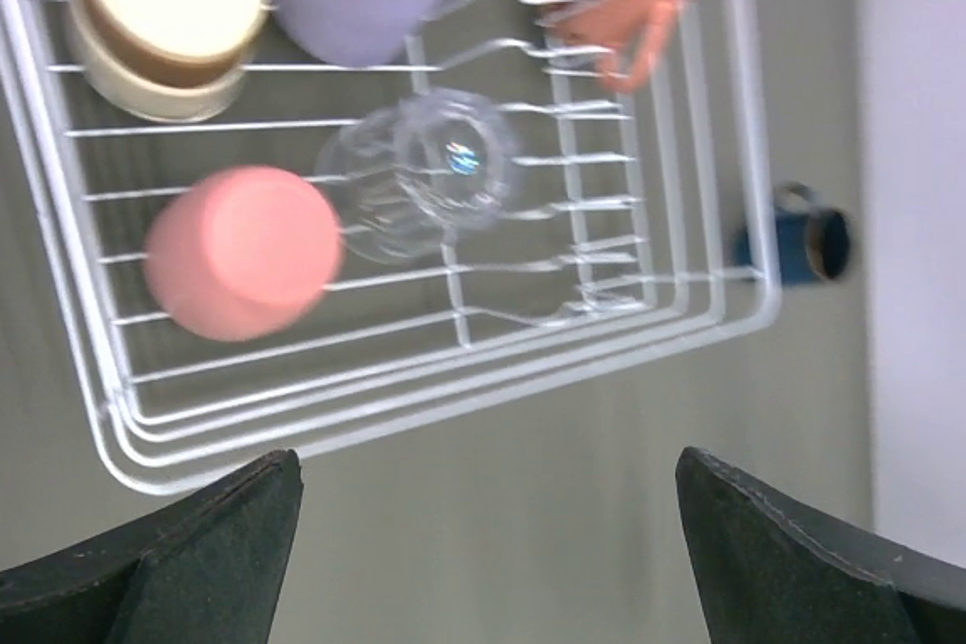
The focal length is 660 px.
In standard image pixel coordinates, would the check x(the salmon-pink mug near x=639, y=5) > x(the plain pink tumbler near x=244, y=253) pass?
Yes.
In a mirror-image copy of this picture, where would the lavender tumbler near x=348, y=19 be relative to the salmon-pink mug: right or left?
Right.
Where should a robot be, right or left of the plain pink tumbler near x=244, y=253, to push it away from the side edge of the picture it's nearest?
Left.
Is it correct to say that the salmon-pink mug sits farther from the camera than the plain pink tumbler near x=244, y=253?
Yes.
If a depth image from this camera shows near things brighter, would the plain pink tumbler near x=244, y=253 appear darker than the salmon-pink mug?
No.
